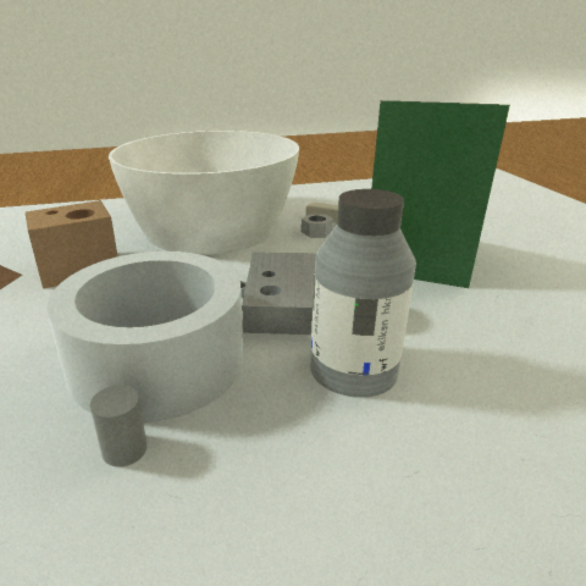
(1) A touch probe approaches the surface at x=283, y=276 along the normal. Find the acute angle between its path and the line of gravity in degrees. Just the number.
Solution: 0
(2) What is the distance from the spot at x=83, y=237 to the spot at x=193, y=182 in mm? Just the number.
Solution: 94
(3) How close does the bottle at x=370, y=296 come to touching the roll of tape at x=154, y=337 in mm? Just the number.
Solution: 39
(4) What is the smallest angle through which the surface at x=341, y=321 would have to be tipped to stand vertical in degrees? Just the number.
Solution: 0
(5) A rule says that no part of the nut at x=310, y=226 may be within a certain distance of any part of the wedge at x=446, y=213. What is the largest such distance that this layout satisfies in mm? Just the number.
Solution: 45
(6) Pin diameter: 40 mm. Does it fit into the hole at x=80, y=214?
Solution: no
